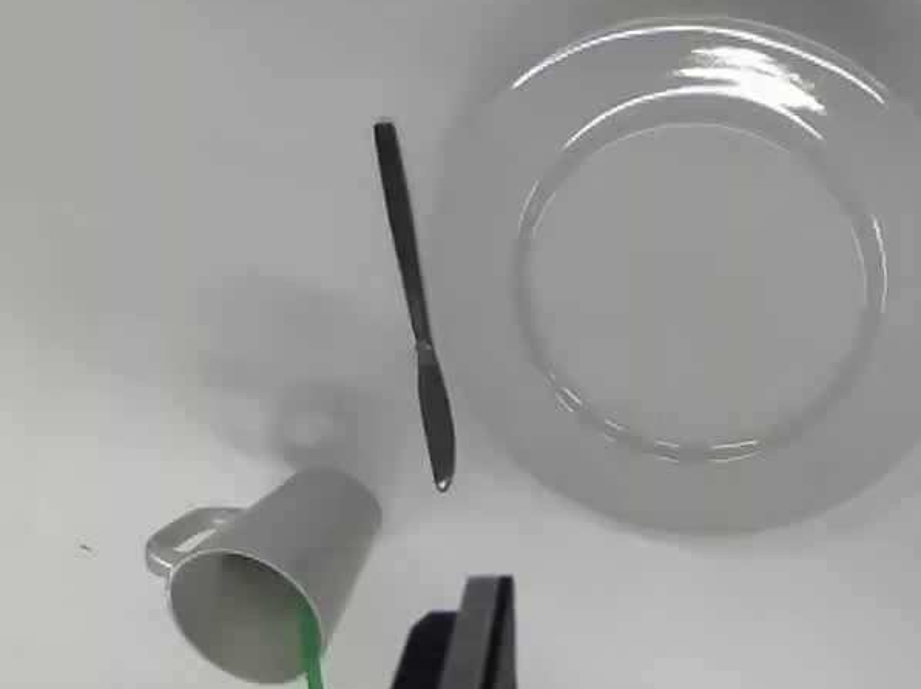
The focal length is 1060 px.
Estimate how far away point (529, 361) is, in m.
0.541
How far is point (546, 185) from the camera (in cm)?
49.5
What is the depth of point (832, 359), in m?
0.511
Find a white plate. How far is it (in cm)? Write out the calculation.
Position in the image: (704, 248)
Endpoints: (683, 19), (723, 530)
Apparent size = √((723 − 683)² + (530 − 19)²) = 513 px
Physical size ≈ 24.9 cm
Depth = focal length × physical size ÷ apparent size = 1060 × 24.9 ÷ 513 = 51.5 cm
